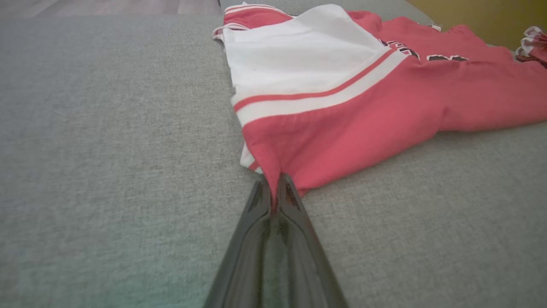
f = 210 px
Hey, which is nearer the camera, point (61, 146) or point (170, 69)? point (61, 146)
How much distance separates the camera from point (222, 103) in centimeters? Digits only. 13.2
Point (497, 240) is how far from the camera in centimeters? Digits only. 10.3
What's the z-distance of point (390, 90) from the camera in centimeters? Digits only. 14.1
